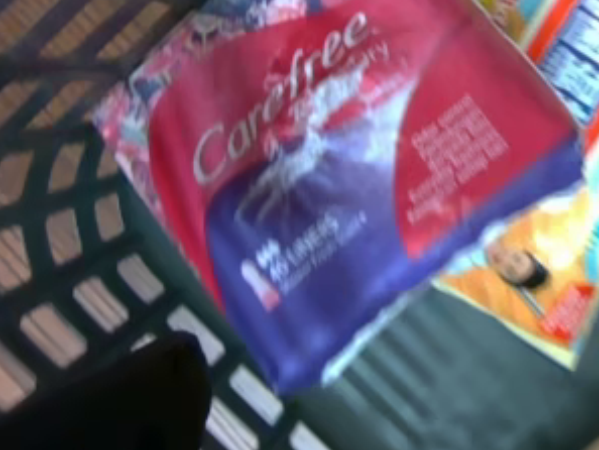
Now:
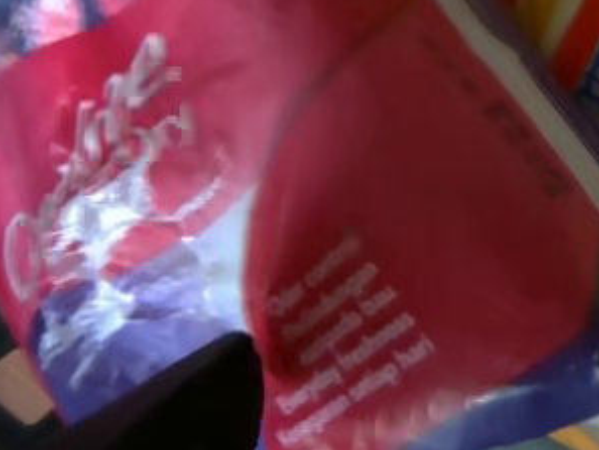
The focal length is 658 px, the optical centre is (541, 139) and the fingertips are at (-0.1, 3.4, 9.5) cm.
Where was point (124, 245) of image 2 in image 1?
[337, 112]
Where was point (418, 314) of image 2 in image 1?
[499, 130]
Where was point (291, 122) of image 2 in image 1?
[441, 49]
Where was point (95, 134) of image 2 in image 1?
[312, 63]
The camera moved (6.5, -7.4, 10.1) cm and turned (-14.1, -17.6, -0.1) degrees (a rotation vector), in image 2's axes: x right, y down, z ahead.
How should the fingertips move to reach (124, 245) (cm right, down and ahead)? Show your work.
In image 1: (337, 112)
Lens distortion: small
Corrected for the turn = (337, 112) rotated by (14.1, 17.6, 0.1) degrees = (543, -52)
Shift in x = 543 − 124 = 419 px
Pixels from centre = 543 − 541 = 2 px
Depth = (focal length × move right − pixels from centre × move ahead) / shift = (658 × 6.5 − 2 × 10.1) / 419 = (4277 − 20.2) / 419 = 4256.8 / 419 = 10.2 cm
Right of the camera = (x − centre x) × depth / focal length = (124 − 541) × 10.2 / 658 = -6.5 cm
Down from the camera = (y − centre y) × depth / focal length = (245 − 139) × 10.2 / 658 = 1.6 cm
From the fingertips = (right, down, depth) − fingertips = (-6.5, 1.6, 10.2) − (-0.1, 3.4, 9.5) = (-6.4, -1.8, 0.7) cm
If I closed now, would that point be between the fingertips? no
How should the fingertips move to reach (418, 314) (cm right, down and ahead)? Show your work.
In image 1: (499, 130)
Lens distortion: small
Corrected for the turn = (499, 130) rotated by (14.1, 17.6, 0.1) degrees = (708, -40)
Shift in y = -40 − 314 = -354 px
Pixels from centre = -40 − 139 = -179 px
Depth = (focal length × move down − pixels from centre × move ahead) / shift = (658 × (-7.4) − (-179) × 10.1) / (-354) = (-4869.2 − (-1807.9)) / (-354) = -3061.3 / (-354) = 8.6 cm
Right of the camera = (x − centre x) × depth / focal length = (418 − 541) × 8.6 / 658 = -1.6 cm
Down from the camera = (y − centre y) × depth / focal length = (314 − 139) × 8.6 / 658 = 2.3 cm
From the fingertips = (right, down, depth) − fingertips = (-1.6, 2.3, 8.6) − (-0.1, 3.4, 9.5) = (-1.5, -1.1, -0.9) cm
If I closed now, would that point be between the fingertips? maybe
